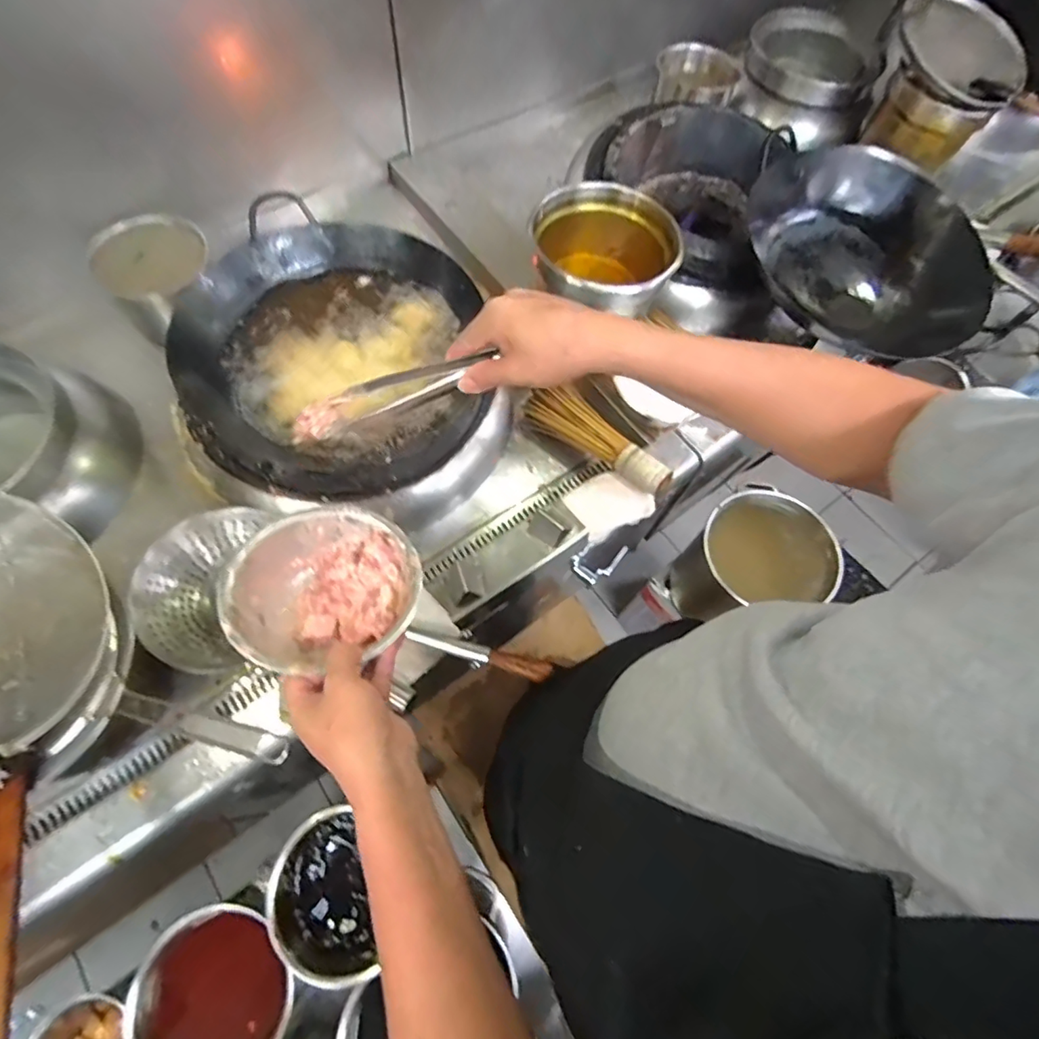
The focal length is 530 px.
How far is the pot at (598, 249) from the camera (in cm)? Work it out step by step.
Endpoints: (535, 249), (684, 249)
Real span ≈ 23.5 cm
Span in pixels = 684 − 535 = 149 px
Distance = focal length × real span / span in pixels = 530 × 23.5 / 149 = 83.6 cm
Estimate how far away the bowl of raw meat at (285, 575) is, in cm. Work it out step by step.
Endpoints: (216, 592), (421, 590)
Real span ≈ 19.5 cm
Span in pixels = √((421 − 216)² + (592 − 590)²) = 205 px
Distance = focal length × real span / span in pixels = 530 × 19.5 / 205 = 50.4 cm
